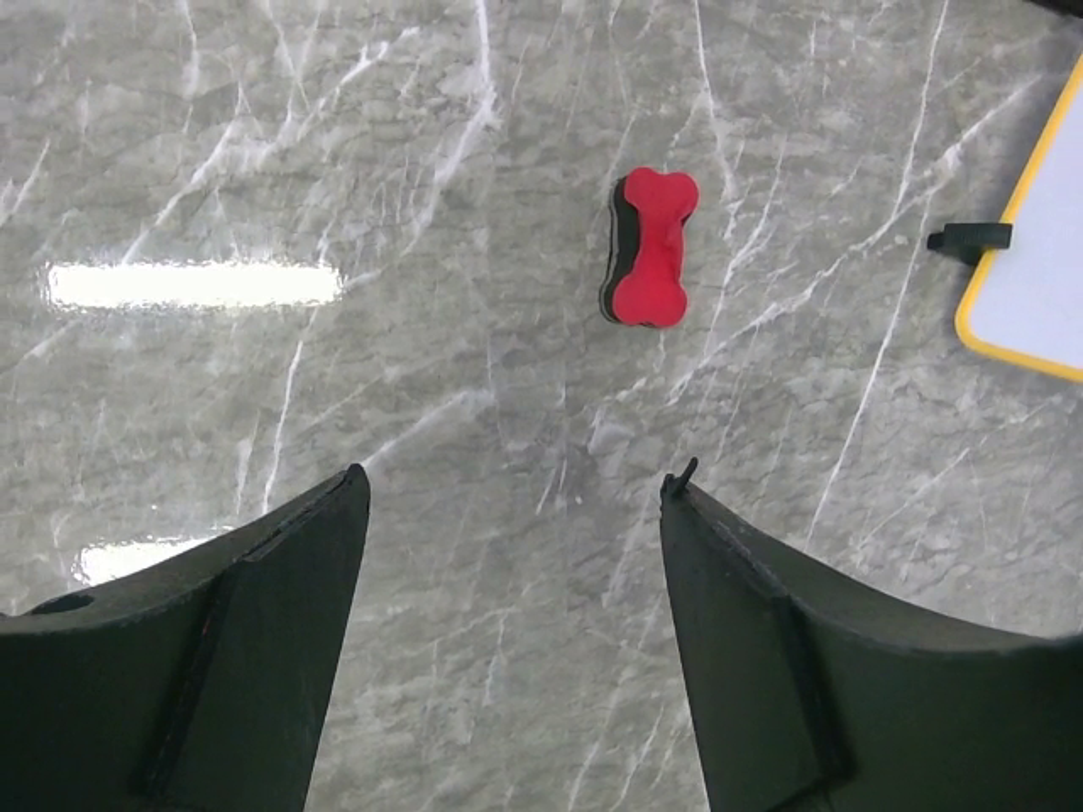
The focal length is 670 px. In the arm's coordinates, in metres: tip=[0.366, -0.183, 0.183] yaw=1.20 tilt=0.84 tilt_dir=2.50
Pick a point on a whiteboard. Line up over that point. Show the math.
Whiteboard: at (1021, 312)
Spot straight below the gripper: (427, 420)
Offset right in the image ≈ 0.302 m
Offset up in the image ≈ 0.055 m
Image right, in the arm's axes = (cos(yaw), sin(yaw)) = (cos(1.20), sin(1.20)) = (0.362, 0.932)
Image up, in the arm's axes = (-sin(yaw), cos(yaw)) = (-0.932, 0.362)
Move = offset right × image right + offset up × image up = 0.302 × (0.362, 0.932) + 0.055 × (-0.932, 0.362) = (0.058, 0.301) m
Target = tip + move = (0.366, -0.183) + (0.058, 0.301) = (0.424, 0.118) m
Length of the move = √(0.058² + 0.301²) = 0.307 m
Already lined up (within 0.02 m)? 0.307 ≥ 0.02, so no
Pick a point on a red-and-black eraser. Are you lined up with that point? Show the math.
Red-and-black eraser: at (652, 207)
Spot straight below the gripper: (427, 420)
Offset right in the image ≈ 0.100 m
Offset up in the image ≈ 0.099 m
Image right, in the arm's axes = (cos(yaw), sin(yaw)) = (cos(1.20), sin(1.20)) = (0.362, 0.932)
Image up, in the arm's axes = (-sin(yaw), cos(yaw)) = (-0.932, 0.362)
Move = offset right × image right + offset up × image up = 0.100 × (0.362, 0.932) + 0.099 × (-0.932, 0.362) = (-0.056, 0.129) m
Target = tip + move = (0.366, -0.183) + (-0.056, 0.129) = (0.310, -0.054) m
Length of the move = √((-0.056)² + 0.129²) = 0.141 m
Lined up (within 0.02 m)? 0.141 ≥ 0.02, so no
